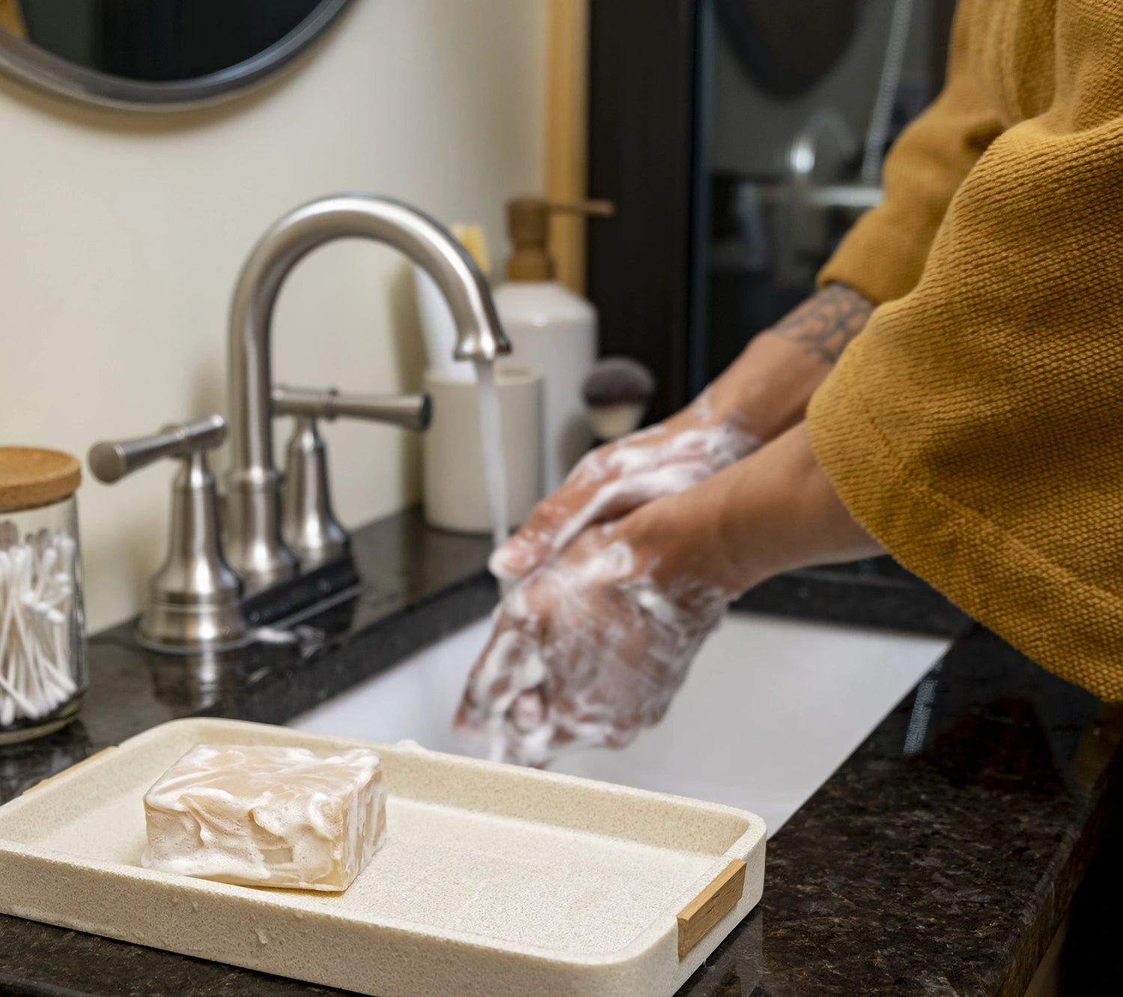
What depth would a depth sensor at the camera report for the makeup brush in mm? Number only. Answer: 1258
How far is the white sink basin from me, looking through this camera in mm? Number only. Answer: 1175
depth from camera for the white ceramic soap dispenser
Answer in mm. Number only. Answer: 1261
Which sits closer to the camera, the faucet spout or the spot at (1070, 511), in this frame? Answer: spot at (1070, 511)
Compare the spot at (682, 315) with the spot at (180, 393): which one is closer to the camera? Answer: spot at (180, 393)
Quick check: how far is the faucet spout at (256, 332) from the white sink basin at (712, 720) in mm? Number only. Answer: 346
For this image, determine the depth of the spot at (141, 342). Answer in mm. Number only. Answer: 1047
Estimate, in the real 3D scene, the distance from the makeup brush at (617, 395) to the white ceramic soap dispenser at (548, 330). Answer in mm. Number only. Answer: 58
